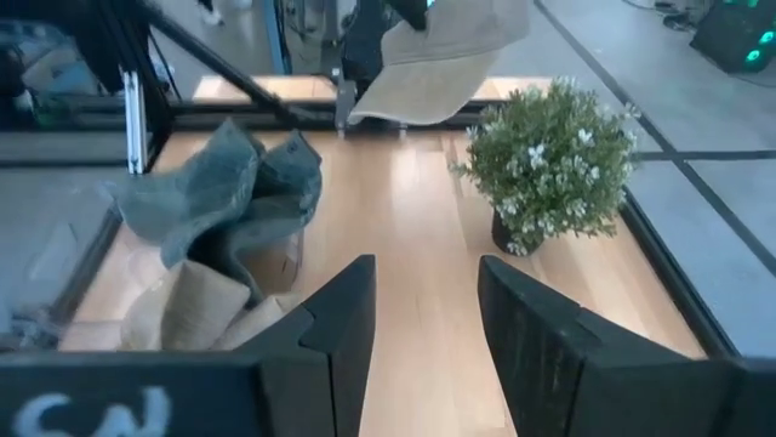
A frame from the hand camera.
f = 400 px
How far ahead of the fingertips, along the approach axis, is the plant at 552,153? 28.9 centimeters
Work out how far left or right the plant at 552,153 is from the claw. 15.3 centimeters to the right
